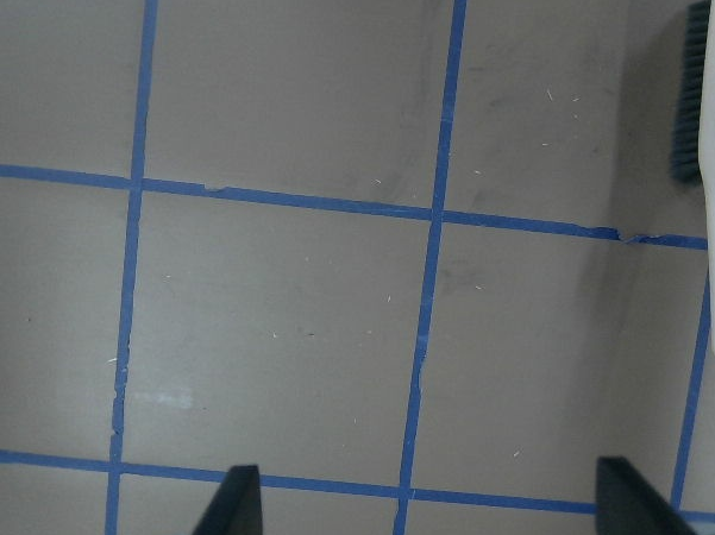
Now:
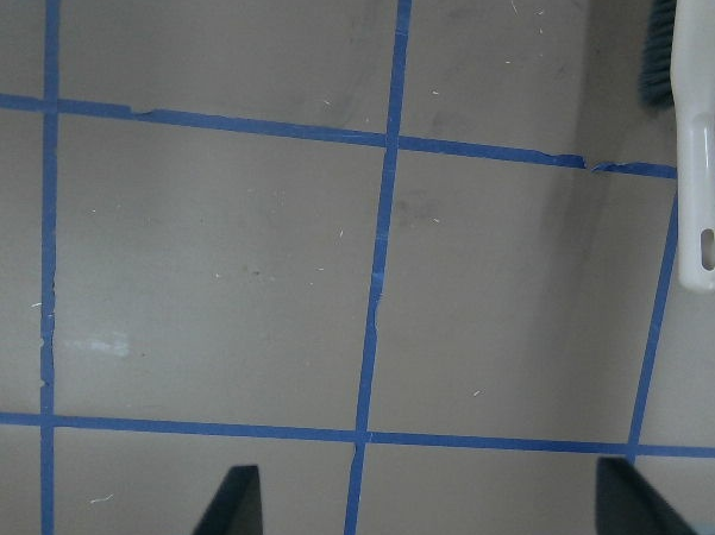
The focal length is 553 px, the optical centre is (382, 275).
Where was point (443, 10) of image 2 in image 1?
[484, 99]
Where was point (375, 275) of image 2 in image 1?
[420, 338]
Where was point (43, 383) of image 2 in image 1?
[113, 432]
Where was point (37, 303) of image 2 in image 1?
[113, 359]
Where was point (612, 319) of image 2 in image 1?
[649, 384]
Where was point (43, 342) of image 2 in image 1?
[116, 395]
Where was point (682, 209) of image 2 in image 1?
[713, 283]
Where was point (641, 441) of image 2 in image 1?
[683, 507]
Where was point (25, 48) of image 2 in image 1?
[118, 135]
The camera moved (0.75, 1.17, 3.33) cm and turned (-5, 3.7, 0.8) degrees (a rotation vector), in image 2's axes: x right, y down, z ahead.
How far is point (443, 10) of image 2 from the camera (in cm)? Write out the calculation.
Match in image 1: (484, 99)
Lens distortion: small
With the camera's turn undone = (484, 99) rotated by (5, -3.7, -0.8) degrees = (447, 45)
Parallax in y = 45 - 10 = 35 px
Pixels from centre = 45 - 275 = -230 px
Depth = (focal length × move down - pixels from centre × move ahead) / parallax = (553 × 1.17 - (-230) × 3.33) / 35 = (647.01 - (-765.9)) / 35 = 1412.91 / 35 = 40.4 cm
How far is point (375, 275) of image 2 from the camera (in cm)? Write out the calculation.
Match in image 1: (420, 338)
Lens distortion: small
With the camera's turn undone = (420, 338) rotated by (5, -3.7, -0.8) degrees = (385, 289)
Parallax in y = 289 - 275 = 14 px
Pixels from centre = 289 - 275 = 14 px
Depth = (focal length × move down - pixels from centre × move ahead) / parallax = (553 × 1.17 - 14 × 3.33) / 14 = (647.01 - 46.62) / 14 = 600.39 / 14 = 42.9 cm
